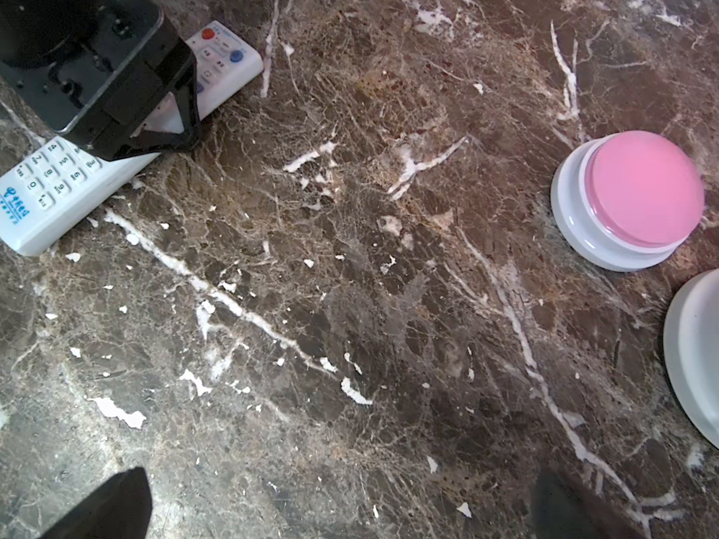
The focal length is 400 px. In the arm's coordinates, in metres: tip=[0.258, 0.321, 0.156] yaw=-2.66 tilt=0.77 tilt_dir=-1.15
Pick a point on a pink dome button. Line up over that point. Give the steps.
Pink dome button: pixel (642, 177)
Going straight down, the gripper lands at: (320, 439)
Error right in the image ≈ 0.195 m
Error up in the image ≈ 0.141 m
Image right, in the arm's axes = (cos(yaw), sin(yaw)) = (cos(-2.66), sin(-2.66)) = (-0.886, -0.463)
Image up, in the arm's axes = (-sin(yaw), cos(yaw)) = (0.463, -0.886)
Move = error right × image right + error up × image up = 0.195 × (-0.886, -0.463) + 0.141 × (0.463, -0.886) = (-0.107, -0.215) m
Target = tip + move = (0.258, 0.321) + (-0.107, -0.215) = (0.151, 0.106) m
Distance to move = √((-0.107)² + (-0.215)²) = 0.240 m
Lined up before the move (within 0.02 m)? 0.240 ≥ 0.02, so no
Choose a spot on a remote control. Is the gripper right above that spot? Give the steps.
Remote control: pixel (59, 183)
Going straight down, the gripper lands at: (320, 439)
Error right in the image ≈ -0.154 m
Error up in the image ≈ 0.136 m
Image right, in the arm's axes = (cos(yaw), sin(yaw)) = (cos(-2.66), sin(-2.66)) = (-0.886, -0.463)
Image up, in the arm's axes = (-sin(yaw), cos(yaw)) = (0.463, -0.886)
Move = error right × image right + error up × image up = -0.154 × (-0.886, -0.463) + 0.136 × (0.463, -0.886) = (0.199, -0.049) m
Target = tip + move = (0.258, 0.321) + (0.199, -0.049) = (0.457, 0.272) m
Distance to move = √(0.199² + (-0.049)²) = 0.205 m
Lined up (within 0.02 m)? 0.205 ≥ 0.02, so no
